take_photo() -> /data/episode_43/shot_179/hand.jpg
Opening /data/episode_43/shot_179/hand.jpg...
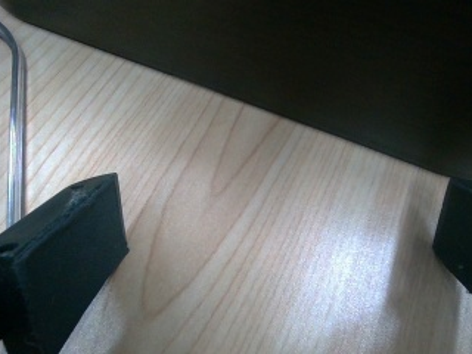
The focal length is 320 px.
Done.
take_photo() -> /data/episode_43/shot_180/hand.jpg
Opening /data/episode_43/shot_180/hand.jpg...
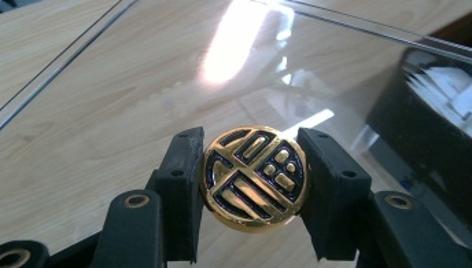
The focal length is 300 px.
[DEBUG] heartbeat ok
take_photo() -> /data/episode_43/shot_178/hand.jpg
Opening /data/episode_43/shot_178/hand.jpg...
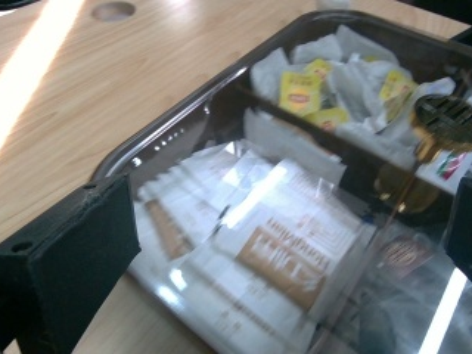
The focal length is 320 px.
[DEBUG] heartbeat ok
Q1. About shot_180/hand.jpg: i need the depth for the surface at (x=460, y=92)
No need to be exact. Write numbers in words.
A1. Two hundred twenty-three millimetres.

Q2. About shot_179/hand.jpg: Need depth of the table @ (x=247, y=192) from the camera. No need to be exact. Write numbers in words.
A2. One hundred two millimetres.

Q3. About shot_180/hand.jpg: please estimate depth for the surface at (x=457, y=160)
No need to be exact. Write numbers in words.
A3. One hundred sixty-five millimetres.

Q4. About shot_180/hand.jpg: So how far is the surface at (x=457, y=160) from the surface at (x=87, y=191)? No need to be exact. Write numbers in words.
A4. Two hundred twenty-nine millimetres.

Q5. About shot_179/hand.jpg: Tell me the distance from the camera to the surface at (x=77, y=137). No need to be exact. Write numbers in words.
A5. One hundred twelve millimetres.

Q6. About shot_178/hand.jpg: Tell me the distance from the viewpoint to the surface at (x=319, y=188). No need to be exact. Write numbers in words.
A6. One hundred seventy-eight millimetres.

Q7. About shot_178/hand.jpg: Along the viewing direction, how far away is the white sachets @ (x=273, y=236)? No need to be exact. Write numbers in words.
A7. One hundred sixty-one millimetres.

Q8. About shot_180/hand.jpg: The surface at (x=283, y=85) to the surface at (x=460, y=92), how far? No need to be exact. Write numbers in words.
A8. One hundred twenty-eight millimetres.

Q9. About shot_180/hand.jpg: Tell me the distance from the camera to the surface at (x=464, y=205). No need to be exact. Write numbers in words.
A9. One hundred seventy-three millimetres.

